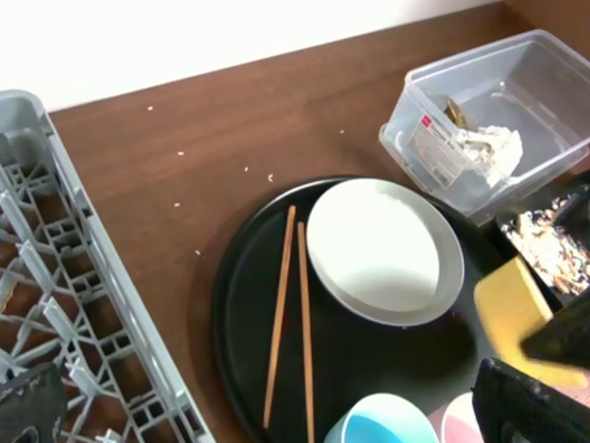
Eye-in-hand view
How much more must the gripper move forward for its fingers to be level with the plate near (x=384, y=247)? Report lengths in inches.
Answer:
roughly 14.6 inches
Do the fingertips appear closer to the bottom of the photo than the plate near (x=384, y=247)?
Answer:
yes
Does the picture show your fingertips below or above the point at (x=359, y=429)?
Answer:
above
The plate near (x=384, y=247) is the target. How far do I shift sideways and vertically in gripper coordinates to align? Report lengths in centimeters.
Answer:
13.1 centimeters to the right, 16.0 centimeters down
